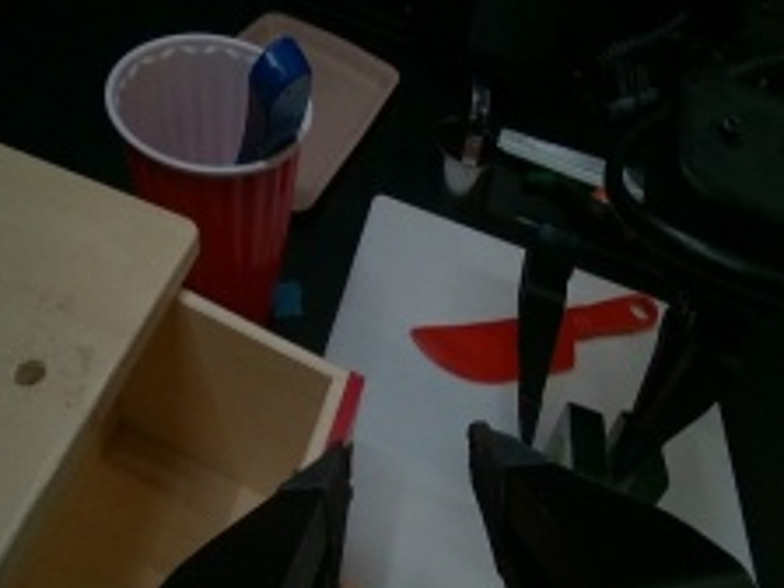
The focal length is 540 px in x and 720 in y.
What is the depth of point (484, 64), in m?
0.54
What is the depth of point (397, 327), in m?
0.36
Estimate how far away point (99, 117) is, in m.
0.42
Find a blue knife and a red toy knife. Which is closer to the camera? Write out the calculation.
Blue knife: pixel (278, 85), depth ≈ 20.6 cm
Red toy knife: pixel (491, 351), depth ≈ 35.8 cm
Compare the depths: 20.6 < 35.8
Answer: blue knife
